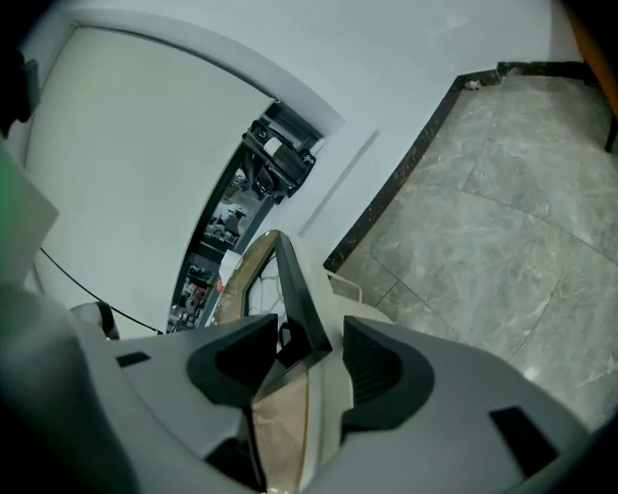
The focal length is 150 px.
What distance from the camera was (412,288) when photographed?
43.8 cm

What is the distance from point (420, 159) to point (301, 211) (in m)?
0.66

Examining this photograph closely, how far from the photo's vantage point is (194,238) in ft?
2.65

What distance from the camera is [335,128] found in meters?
0.53

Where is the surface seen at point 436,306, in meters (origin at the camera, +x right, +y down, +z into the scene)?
(0.370, 0.178, 0.355)

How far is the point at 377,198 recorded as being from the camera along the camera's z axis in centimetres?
63.3

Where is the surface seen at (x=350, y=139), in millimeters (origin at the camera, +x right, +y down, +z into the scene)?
(152, -396, 484)

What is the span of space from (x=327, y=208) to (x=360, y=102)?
43.3 centimetres

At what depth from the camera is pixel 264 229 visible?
74.3 centimetres

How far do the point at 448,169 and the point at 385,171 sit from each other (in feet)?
0.92

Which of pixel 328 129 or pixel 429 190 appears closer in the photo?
pixel 429 190

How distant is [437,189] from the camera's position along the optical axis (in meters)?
0.49

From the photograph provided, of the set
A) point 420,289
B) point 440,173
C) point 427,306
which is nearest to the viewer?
point 427,306

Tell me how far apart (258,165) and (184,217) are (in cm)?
43.0

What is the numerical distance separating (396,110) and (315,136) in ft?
1.31

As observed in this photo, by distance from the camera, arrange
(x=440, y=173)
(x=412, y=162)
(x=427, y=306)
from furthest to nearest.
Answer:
1. (x=412, y=162)
2. (x=440, y=173)
3. (x=427, y=306)

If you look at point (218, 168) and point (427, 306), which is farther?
point (218, 168)

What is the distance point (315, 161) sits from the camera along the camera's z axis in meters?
0.54

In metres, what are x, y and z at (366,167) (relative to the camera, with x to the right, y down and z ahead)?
(0.230, -0.319, 0.556)

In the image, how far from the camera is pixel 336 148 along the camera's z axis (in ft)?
1.65

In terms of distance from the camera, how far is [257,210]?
83.6 centimetres

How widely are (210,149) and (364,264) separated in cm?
82.2
